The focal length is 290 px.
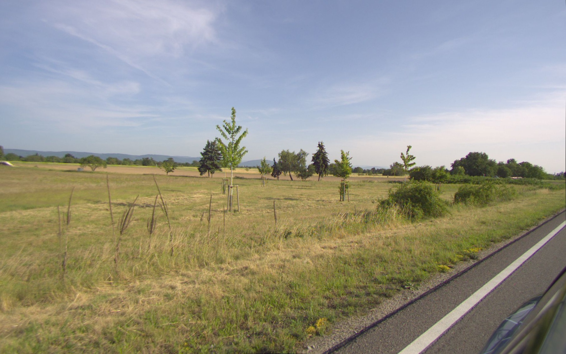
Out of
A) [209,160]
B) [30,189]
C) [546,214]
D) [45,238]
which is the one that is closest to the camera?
[45,238]

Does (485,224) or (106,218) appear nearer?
(485,224)

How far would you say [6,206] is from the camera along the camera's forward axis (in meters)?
14.9

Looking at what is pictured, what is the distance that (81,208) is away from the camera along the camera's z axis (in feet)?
52.2

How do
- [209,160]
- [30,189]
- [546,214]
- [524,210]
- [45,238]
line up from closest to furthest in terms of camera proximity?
1. [45,238]
2. [546,214]
3. [524,210]
4. [30,189]
5. [209,160]

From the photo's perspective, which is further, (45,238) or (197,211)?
(197,211)

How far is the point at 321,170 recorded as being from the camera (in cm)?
6998

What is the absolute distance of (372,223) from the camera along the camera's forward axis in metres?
12.3

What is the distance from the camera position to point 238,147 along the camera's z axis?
1624 centimetres

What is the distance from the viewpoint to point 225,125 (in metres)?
16.7

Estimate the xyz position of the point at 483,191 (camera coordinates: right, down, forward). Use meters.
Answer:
(14.56, 1.21, 20.92)

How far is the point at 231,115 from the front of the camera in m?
16.6

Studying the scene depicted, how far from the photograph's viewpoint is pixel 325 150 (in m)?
71.7

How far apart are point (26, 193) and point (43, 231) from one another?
1485cm

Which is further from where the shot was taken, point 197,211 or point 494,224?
point 197,211

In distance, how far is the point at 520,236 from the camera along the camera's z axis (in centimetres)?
766

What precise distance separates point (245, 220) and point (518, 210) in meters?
12.2

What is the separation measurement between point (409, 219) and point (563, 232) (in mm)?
5988

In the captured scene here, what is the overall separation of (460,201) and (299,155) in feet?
175

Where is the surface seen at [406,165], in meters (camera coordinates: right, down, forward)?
(13.26, -0.79, 30.53)

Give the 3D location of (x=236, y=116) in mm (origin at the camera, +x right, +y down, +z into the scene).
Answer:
(-2476, -3196, 16889)

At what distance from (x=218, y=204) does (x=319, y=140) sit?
5521 cm

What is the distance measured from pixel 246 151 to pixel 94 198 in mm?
11129
